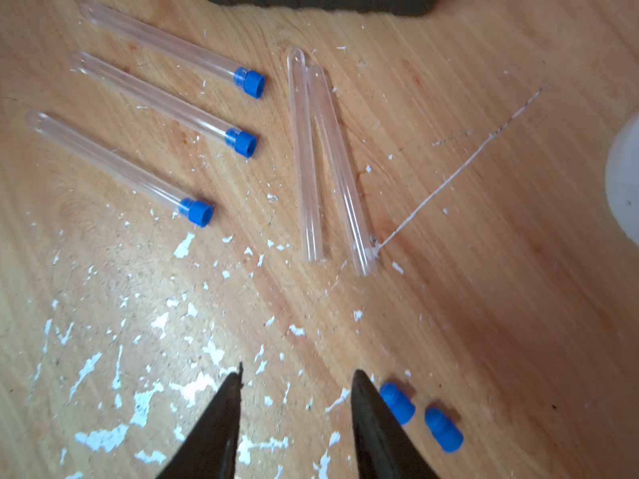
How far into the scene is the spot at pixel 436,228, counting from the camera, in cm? about 20.6 cm
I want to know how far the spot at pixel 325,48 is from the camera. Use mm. about 211 mm
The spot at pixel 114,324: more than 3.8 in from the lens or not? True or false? true
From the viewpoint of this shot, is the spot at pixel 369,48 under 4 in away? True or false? false
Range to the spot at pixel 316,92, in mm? about 206 mm
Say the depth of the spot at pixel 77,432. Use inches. about 7.2 in
